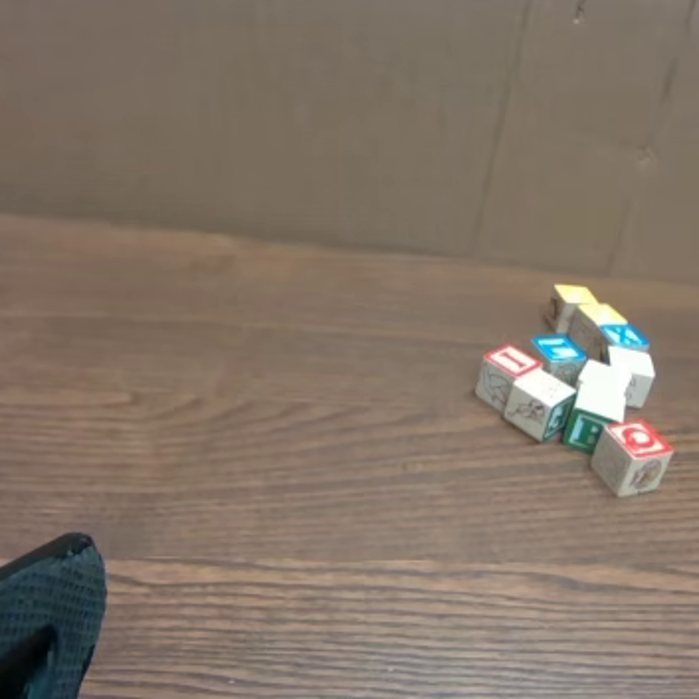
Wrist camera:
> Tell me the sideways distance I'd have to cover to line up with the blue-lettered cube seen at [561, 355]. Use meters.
right by 0.088 meters
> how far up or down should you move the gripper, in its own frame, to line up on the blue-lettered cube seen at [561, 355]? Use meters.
down by 0.126 meters
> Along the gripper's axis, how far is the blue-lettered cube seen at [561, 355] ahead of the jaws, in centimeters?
31.7 centimeters
